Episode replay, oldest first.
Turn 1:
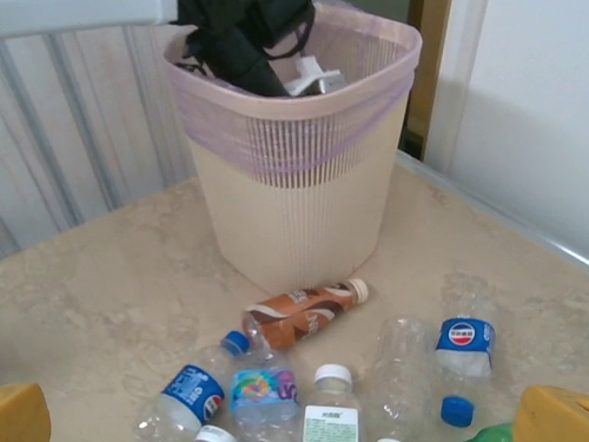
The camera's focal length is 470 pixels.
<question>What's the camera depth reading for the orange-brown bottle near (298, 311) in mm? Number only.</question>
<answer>541</answer>
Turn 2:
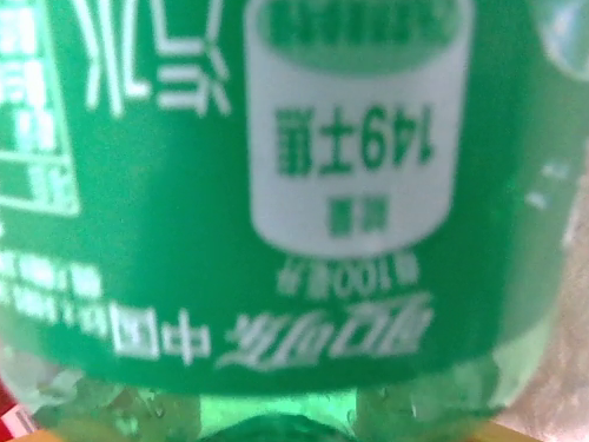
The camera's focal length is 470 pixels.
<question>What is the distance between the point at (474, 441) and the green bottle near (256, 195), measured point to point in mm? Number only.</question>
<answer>54</answer>
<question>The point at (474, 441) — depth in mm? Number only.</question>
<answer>70</answer>
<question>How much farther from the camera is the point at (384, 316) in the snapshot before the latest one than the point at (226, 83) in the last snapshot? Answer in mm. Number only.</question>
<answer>559</answer>
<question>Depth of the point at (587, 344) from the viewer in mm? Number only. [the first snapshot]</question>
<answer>556</answer>
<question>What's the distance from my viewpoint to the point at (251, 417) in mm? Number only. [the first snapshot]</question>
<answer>456</answer>
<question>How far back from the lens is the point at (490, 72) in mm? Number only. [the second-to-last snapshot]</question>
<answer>760</answer>
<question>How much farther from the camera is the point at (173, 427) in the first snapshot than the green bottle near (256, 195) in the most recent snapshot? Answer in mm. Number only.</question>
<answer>403</answer>
